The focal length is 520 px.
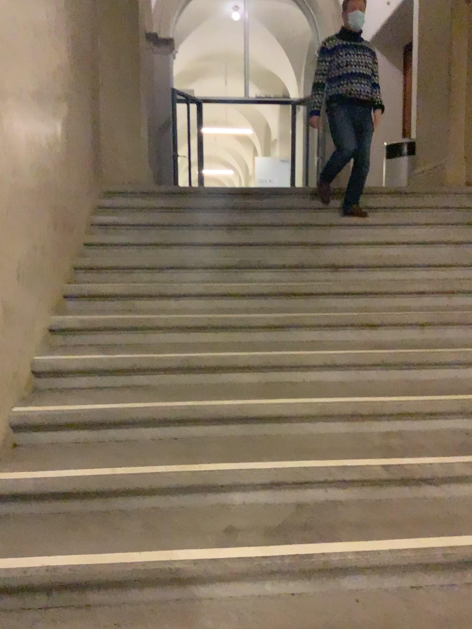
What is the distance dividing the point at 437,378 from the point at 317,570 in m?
1.23

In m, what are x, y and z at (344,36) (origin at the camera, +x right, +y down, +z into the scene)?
(0.84, -2.08, 4.01)

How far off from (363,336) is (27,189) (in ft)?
6.08

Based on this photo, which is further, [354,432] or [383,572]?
[354,432]

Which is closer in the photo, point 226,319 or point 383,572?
point 383,572

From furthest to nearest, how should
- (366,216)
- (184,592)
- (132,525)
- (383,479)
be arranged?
1. (366,216)
2. (383,479)
3. (132,525)
4. (184,592)

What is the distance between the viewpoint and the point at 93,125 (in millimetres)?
4168

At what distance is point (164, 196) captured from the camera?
4648 millimetres

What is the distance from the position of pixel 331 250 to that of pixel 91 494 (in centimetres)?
236

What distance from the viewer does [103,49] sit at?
432 centimetres

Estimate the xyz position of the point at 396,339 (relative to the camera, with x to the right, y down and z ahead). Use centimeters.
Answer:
(86, 17, 280)

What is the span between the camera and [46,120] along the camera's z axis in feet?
9.18

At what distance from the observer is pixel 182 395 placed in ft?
8.02

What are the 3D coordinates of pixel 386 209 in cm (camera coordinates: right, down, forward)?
(128, -84, 444)

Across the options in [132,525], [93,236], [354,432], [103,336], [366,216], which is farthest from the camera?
[366,216]

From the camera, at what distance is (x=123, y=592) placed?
1663 millimetres

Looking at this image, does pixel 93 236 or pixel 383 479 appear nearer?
pixel 383 479

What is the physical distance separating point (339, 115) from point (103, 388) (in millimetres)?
2909

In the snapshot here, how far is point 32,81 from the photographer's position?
254cm

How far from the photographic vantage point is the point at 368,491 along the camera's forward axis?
201 centimetres

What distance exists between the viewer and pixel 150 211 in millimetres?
4258

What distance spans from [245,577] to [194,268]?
2.13 metres

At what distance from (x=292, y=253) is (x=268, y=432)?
166cm
